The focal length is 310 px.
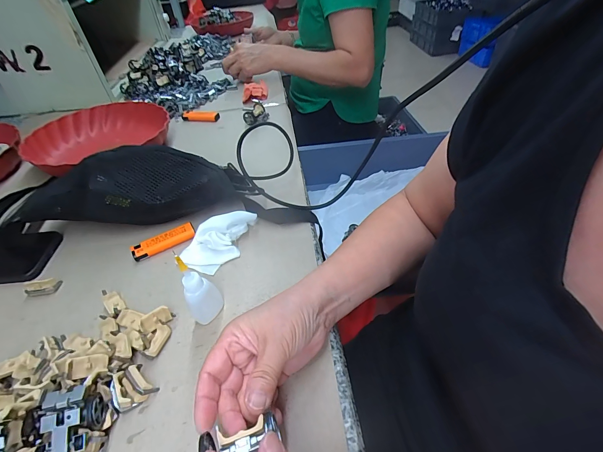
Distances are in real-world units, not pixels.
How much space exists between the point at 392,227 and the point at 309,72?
1.852 ft

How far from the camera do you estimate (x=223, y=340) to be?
9.90 inches

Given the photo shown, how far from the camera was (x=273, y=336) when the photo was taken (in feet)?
0.794

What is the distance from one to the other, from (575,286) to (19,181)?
771mm

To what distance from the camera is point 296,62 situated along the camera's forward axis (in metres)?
0.746

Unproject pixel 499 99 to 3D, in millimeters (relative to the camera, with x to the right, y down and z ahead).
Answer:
(129, -82, 202)

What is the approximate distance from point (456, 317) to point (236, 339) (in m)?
0.167

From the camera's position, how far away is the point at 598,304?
0.145 m

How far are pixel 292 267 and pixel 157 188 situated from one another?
0.202m

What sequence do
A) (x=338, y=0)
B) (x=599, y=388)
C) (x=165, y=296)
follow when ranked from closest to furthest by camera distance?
(x=599, y=388) → (x=165, y=296) → (x=338, y=0)

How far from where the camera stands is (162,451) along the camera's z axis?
25.2 cm

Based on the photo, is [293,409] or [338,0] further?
[338,0]

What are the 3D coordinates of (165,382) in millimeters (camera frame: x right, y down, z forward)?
(-126, 145, 290)

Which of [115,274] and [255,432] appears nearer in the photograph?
[255,432]

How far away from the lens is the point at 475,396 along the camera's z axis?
205 mm

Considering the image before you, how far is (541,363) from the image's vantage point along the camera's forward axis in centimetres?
16.1

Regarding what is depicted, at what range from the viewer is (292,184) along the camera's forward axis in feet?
1.582

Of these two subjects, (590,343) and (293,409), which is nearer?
(590,343)

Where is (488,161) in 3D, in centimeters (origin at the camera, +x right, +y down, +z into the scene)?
(12.7, -4.4, 21.2)

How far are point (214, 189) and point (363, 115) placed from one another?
0.648m

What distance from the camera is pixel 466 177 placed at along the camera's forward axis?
0.757 feet

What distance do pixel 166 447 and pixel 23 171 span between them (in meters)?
0.569

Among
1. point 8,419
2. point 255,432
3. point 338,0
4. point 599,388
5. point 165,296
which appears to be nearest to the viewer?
point 599,388
